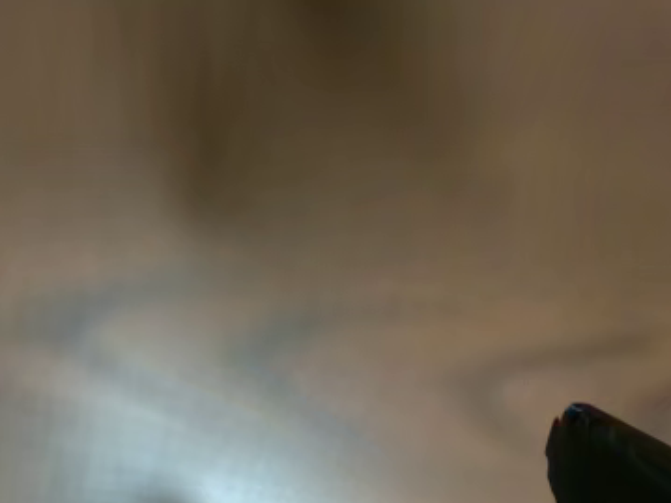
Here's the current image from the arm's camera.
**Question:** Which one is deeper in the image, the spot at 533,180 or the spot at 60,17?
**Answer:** spot at 533,180

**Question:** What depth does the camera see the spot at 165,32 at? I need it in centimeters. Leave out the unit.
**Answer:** 28.3

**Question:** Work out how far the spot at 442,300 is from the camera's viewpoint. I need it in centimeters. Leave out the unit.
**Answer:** 31.0

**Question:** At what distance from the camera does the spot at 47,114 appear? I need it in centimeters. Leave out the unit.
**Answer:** 27.3

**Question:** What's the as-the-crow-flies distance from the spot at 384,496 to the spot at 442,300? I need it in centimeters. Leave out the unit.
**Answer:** 10.0

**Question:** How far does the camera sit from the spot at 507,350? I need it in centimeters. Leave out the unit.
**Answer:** 31.7

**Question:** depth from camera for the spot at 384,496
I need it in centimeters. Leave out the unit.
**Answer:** 30.5

